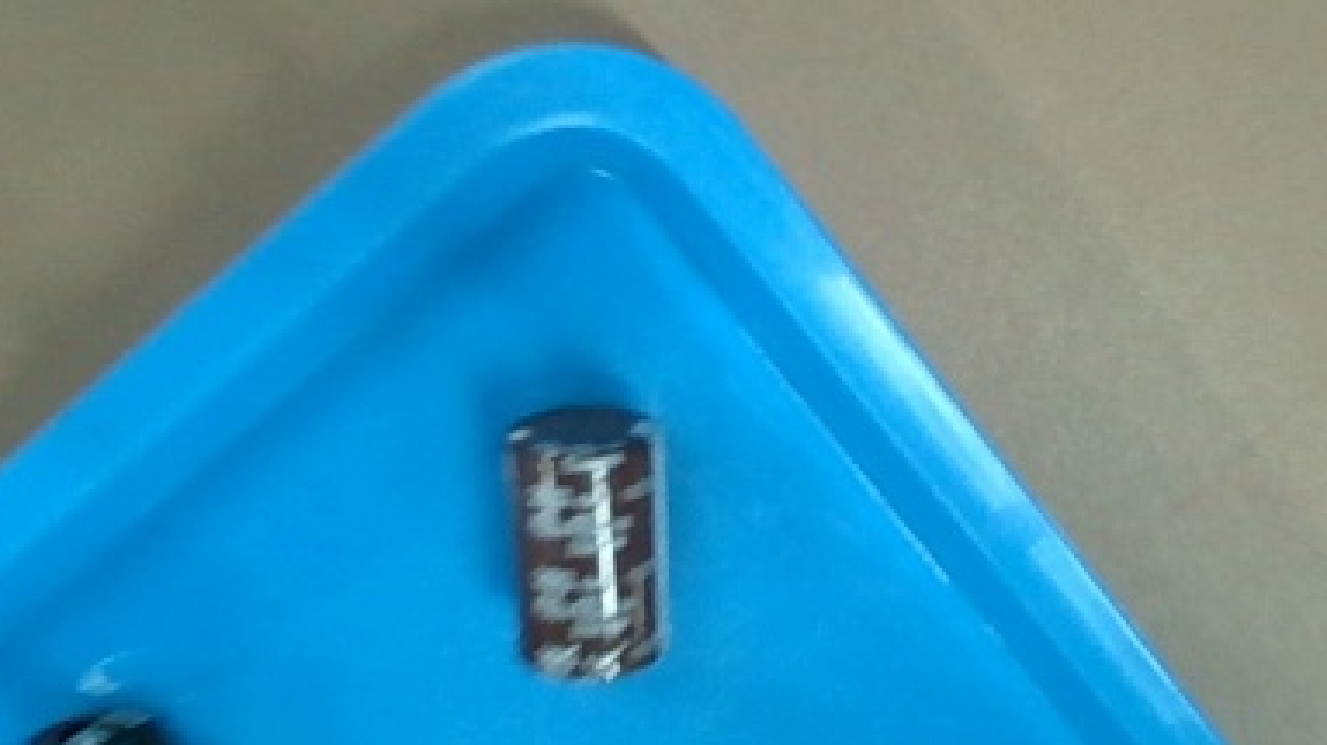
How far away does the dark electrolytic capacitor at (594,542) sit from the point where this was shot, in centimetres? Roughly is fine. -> 25cm.
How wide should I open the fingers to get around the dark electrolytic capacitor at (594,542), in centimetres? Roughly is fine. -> 3cm.
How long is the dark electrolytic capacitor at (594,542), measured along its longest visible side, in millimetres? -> 53mm.
